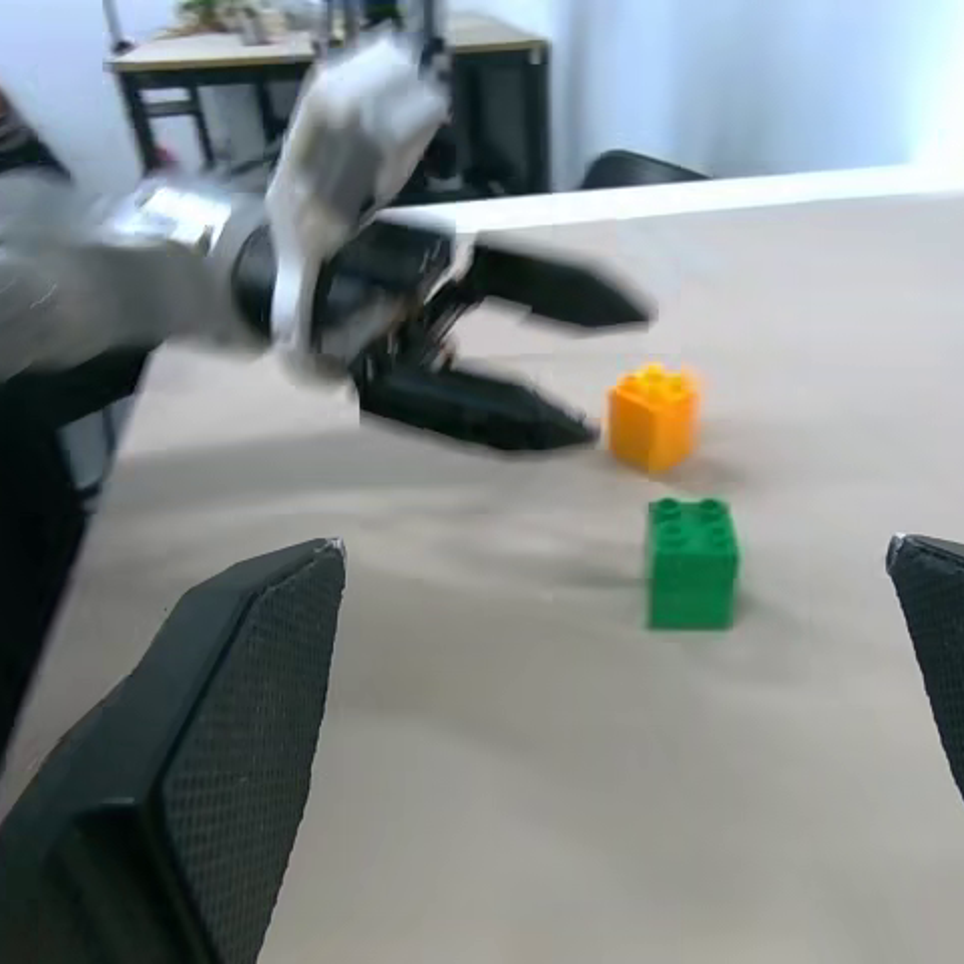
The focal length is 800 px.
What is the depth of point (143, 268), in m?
0.292
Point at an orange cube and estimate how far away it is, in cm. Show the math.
Pixel: (651, 416)
Edge pixels: (647, 470), (657, 364)
Size in the image = √((657 - 647)² + (470 - 364)²) = 106 px
Actual size ≈ 5.0 cm
Distance = focal length × actual size / size in the image = 800 × 5.0 / 106 = 37.7 cm
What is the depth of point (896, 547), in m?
0.100
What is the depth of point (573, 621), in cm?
29.5
